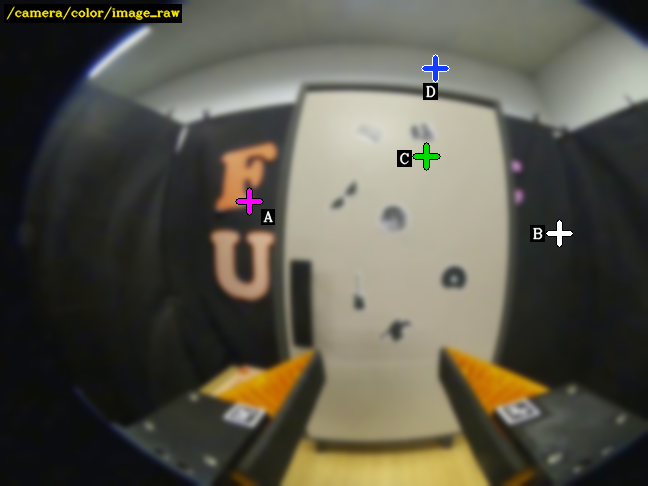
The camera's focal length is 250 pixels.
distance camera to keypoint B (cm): 66
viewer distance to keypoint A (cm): 105
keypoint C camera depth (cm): 39
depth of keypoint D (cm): 102
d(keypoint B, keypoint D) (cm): 126
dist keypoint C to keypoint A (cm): 83
